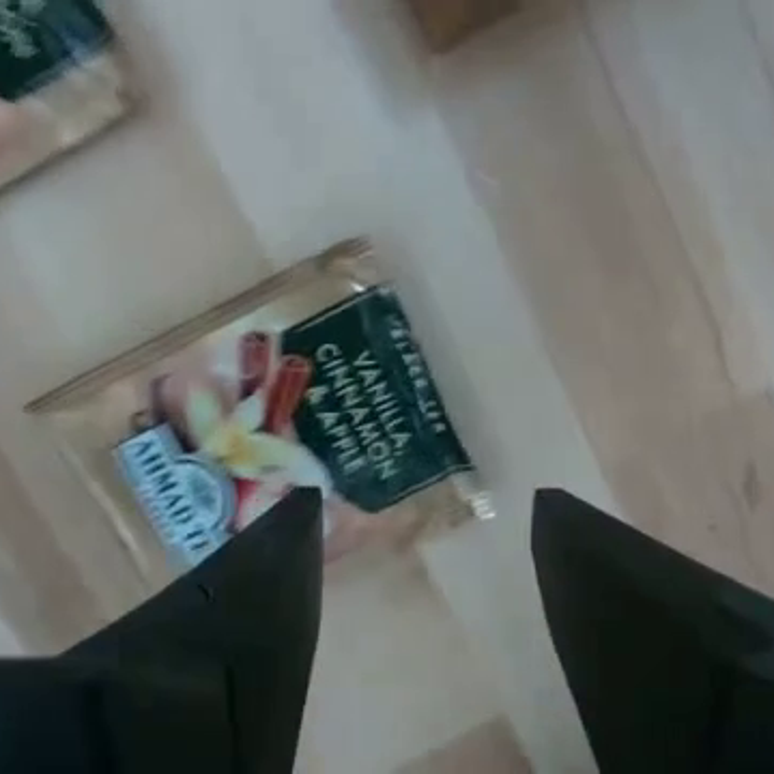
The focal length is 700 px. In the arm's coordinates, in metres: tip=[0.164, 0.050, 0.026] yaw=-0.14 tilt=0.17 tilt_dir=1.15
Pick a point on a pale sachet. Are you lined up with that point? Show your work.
Pale sachet: pixel (278, 426)
Spot straight below the gripper: (404, 446)
Offset right in the image ~ -0.026 m
Offset up in the image ~ 0.004 m
Image right, in the arm's axes = (cos(yaw), sin(yaw)) = (cos(-0.14), sin(-0.14)) = (0.990, -0.140)
Image up, in the arm's axes = (-sin(yaw), cos(yaw)) = (0.140, 0.990)
Move = offset right * image right + offset up * image up = -0.026 * (0.990, -0.140) + 0.004 * (0.140, 0.990) = (-0.025, 0.008) m
Goal = tip + move = (0.164, 0.050) + (-0.025, 0.008) = (0.139, 0.058) m
Length of the move = sqrt((-0.025)**2 + 0.008**2) = 0.026 m
Lined up (within 0.02 m)? 0.026 >= 0.02, so no
